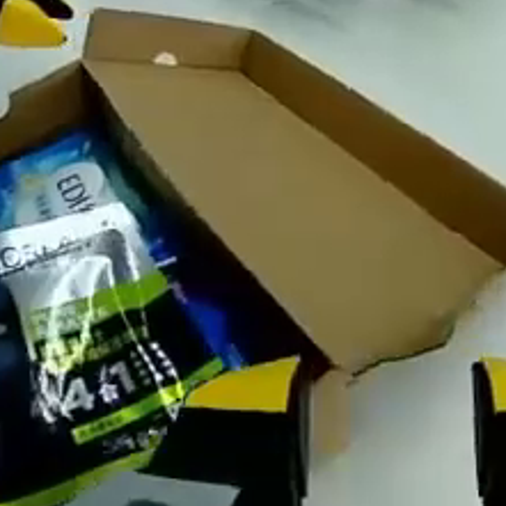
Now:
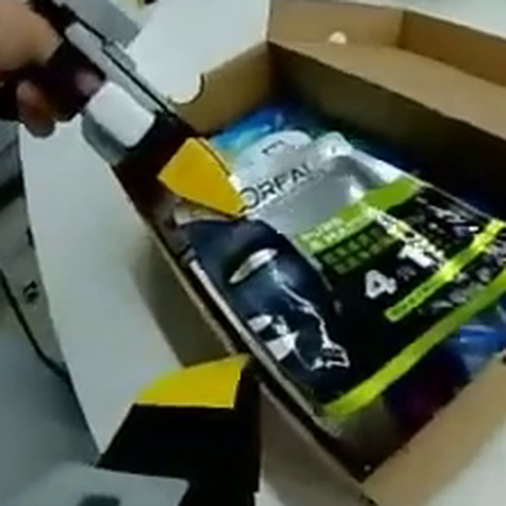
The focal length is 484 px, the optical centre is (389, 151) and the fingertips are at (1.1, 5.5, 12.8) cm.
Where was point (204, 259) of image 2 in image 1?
out of view
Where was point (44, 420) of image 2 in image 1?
out of view
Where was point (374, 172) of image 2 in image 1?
[128, 262]
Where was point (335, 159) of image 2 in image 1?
[103, 232]
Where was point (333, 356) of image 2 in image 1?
[11, 459]
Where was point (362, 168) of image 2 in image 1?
[121, 252]
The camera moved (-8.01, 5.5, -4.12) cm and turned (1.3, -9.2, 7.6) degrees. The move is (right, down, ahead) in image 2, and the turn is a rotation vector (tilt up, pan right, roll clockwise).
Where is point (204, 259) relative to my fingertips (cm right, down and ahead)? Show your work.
Same point in image 1: out of view, so can't triangulate
Depth ≈ 22.0 cm
Right of the camera ≈ -9.0 cm
Down from the camera ≈ 5.3 cm
Offset = (right, down, depth) − fingertips = (-9.0, 5.3, 22.0) − (1.1, 5.5, 12.8) = (-10.1, -0.2, 9.2) cm
Between the fingers? no
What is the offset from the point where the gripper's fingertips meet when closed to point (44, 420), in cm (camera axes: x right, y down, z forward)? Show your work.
Same point in image 1: out of view, so can't triangulate
Depth ≈ 21.1 cm
Right of the camera ≈ -21.8 cm
Down from the camera ≈ 17.0 cm
Offset = (right, down, depth) − fingertips = (-21.8, 17.0, 21.1) − (1.1, 5.5, 12.8) = (-22.9, 11.5, 8.3) cm
Between the fingers? no
